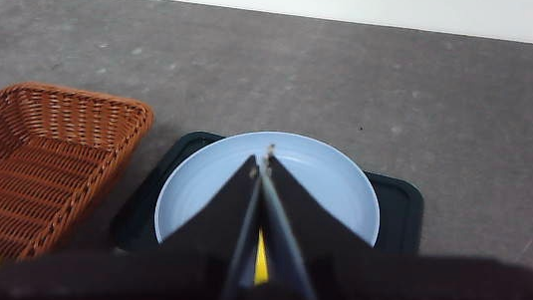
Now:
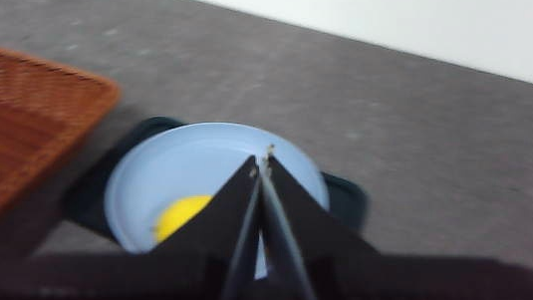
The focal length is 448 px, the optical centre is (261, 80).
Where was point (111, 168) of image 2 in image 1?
[153, 191]
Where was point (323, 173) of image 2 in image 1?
[368, 173]
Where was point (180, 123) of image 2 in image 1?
[218, 135]
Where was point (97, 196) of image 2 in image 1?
[143, 222]
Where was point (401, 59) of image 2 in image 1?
[437, 41]
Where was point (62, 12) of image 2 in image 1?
[88, 36]
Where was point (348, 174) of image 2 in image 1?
[396, 172]
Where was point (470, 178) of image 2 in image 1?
[529, 162]
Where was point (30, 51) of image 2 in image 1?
[62, 80]
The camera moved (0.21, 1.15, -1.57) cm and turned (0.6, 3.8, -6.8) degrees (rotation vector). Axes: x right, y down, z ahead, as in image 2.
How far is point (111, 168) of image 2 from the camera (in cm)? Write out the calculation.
Match in image 1: (153, 191)
Lens distortion: small
With the camera's turn undone = (153, 191) rotated by (-0.6, -3.8, 6.8) degrees = (108, 183)
Parallax in y = 183 − 168 = 15 px
Pixels from centre = 183 − 80 = 103 px
Depth = (focal length × move down − pixels from centre × move ahead) ÷ parallax = (448 × 1.15 − 103 × (-1.57)) ÷ 15 = (515.2 − (-161.71)) ÷ 15 = 676.91 ÷ 15 = 45.1 cm
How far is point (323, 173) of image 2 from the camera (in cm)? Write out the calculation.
Match in image 1: (368, 173)
Lens distortion: small
With the camera's turn undone = (368, 173) rotated by (-0.6, -3.8, 6.8) degrees = (325, 187)
Parallax in y = 187 − 173 = 14 px
Pixels from centre = 187 − 80 = 107 px
Depth = (focal length × move down − pixels from centre × move ahead) ÷ parallax = (448 × 1.15 − 107 × (-1.57)) ÷ 14 = (515.2 − (-167.99)) ÷ 14 = 683.19 ÷ 14 = 48.8 cm
